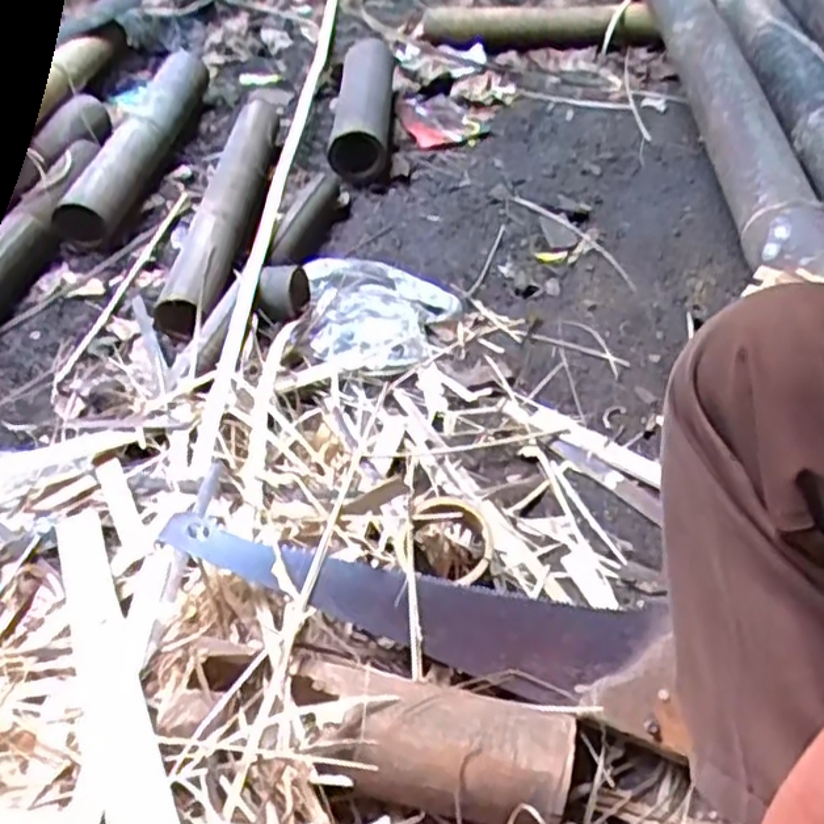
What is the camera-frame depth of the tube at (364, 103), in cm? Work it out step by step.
Opposite edges: (367, 37), (355, 185)
Real size across the view ~ 23.0 cm
Size in the image = sqrt((367 - 355)**2 + (185 - 37)**2) = 148 px
Focal length ~ 820 px
Distance from the camera = focal length * real size / size in the image = 820 * 23.0 / 148 = 127.4 cm
